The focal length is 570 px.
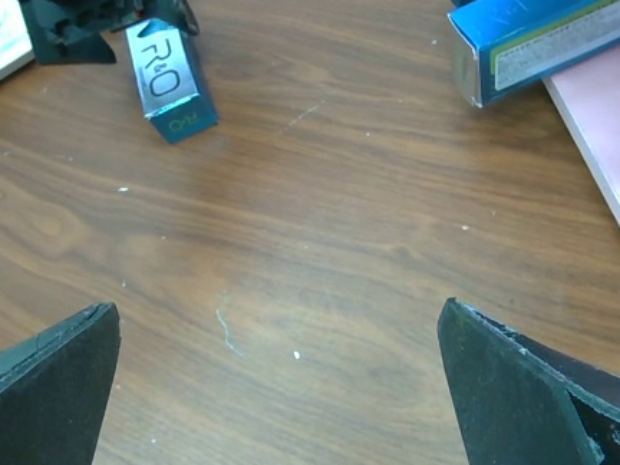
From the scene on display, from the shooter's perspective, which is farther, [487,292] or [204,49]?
[204,49]

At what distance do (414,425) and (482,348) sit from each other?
0.236 m

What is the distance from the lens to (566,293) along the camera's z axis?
13.65 inches

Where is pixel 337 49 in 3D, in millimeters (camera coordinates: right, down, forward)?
(23, -154, 479)

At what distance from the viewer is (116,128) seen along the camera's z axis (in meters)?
0.504

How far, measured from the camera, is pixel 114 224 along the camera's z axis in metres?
0.456

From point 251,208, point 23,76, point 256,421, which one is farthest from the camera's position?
point 23,76

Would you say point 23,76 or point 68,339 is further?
point 23,76

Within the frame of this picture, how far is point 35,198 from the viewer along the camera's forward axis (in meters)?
0.491

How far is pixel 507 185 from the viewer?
387mm

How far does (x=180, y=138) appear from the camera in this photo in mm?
474

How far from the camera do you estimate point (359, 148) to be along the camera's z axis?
0.430 m

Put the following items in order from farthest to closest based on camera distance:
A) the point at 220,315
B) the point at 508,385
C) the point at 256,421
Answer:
1. the point at 220,315
2. the point at 256,421
3. the point at 508,385

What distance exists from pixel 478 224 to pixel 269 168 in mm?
163

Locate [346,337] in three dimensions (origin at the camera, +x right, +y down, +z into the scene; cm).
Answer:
(2.3, 6.9, 36.7)

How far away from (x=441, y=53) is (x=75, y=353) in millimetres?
404

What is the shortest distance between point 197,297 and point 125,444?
11.0 centimetres

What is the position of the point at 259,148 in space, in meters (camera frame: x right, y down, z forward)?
(-0.041, -0.067, 0.454)

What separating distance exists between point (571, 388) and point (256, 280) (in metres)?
0.324

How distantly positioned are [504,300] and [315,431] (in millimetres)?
142

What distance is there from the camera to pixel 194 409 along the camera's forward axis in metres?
0.370

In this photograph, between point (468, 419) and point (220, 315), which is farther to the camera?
point (220, 315)

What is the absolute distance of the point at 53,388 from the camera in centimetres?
10.4
